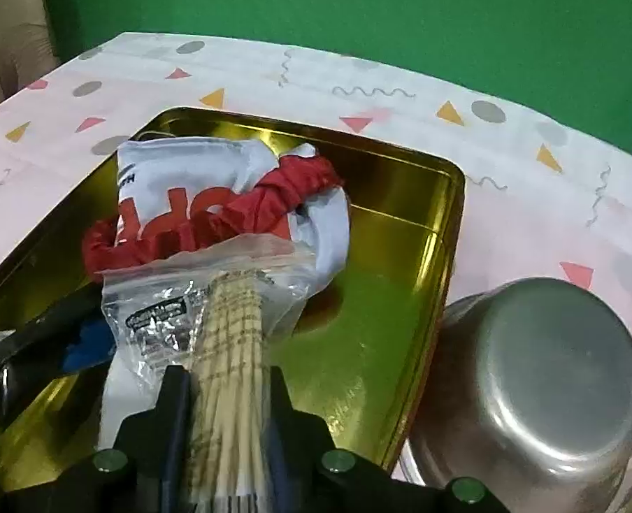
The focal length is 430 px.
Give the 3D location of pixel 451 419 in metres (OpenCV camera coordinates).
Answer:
(0.052, 0.058, 0.145)

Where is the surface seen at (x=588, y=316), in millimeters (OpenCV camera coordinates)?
(117, 24, 154)

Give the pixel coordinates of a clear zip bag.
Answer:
(219, 360)

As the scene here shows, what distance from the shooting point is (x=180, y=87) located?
0.353 metres

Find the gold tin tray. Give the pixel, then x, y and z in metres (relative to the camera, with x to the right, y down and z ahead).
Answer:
(428,228), at (0.063, -0.015, 0.232)

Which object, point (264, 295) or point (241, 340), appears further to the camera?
point (264, 295)

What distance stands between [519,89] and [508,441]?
32.2 cm

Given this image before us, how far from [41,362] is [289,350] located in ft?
0.345

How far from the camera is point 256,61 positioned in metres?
0.385

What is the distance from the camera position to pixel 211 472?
8.4 centimetres

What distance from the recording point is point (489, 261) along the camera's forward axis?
0.226 m

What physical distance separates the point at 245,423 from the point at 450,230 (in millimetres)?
117

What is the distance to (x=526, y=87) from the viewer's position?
0.335 metres

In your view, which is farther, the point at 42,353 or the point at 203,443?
the point at 42,353

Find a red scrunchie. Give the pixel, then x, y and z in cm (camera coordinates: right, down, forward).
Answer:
[226,217], at (-3.8, -1.7, 17.9)

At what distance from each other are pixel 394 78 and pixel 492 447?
322 millimetres

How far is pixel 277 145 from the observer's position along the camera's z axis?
23.0 cm

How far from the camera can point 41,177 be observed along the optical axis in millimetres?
269

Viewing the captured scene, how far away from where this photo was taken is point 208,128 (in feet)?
0.782

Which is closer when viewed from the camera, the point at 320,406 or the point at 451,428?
the point at 451,428

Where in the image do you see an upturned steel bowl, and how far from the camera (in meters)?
(535, 396), 0.134 meters
